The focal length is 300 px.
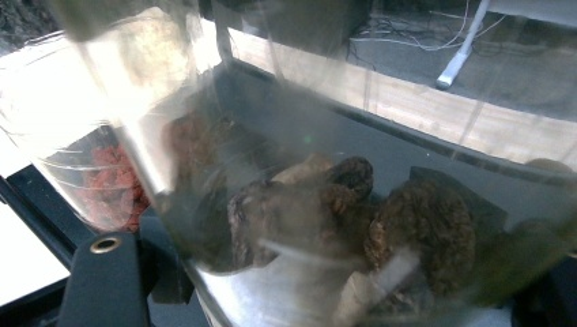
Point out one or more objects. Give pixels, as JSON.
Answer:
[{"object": "jar", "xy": [327, 225]}]

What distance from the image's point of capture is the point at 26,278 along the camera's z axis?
0.499ft

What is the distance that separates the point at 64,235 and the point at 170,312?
0.09 metres

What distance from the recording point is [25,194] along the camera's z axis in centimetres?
17.5

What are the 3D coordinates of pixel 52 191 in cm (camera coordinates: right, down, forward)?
(-14.2, 1.7, 17.7)

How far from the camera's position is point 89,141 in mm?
108

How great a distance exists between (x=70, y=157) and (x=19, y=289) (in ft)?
0.31

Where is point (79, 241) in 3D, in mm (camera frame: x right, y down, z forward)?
(-109, 41, 154)

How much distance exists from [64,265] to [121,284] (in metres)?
0.13

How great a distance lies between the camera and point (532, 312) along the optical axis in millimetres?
60

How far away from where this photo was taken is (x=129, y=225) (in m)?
0.12

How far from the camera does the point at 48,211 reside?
0.17 m

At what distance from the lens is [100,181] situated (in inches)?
4.57

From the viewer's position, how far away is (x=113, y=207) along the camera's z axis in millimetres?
124
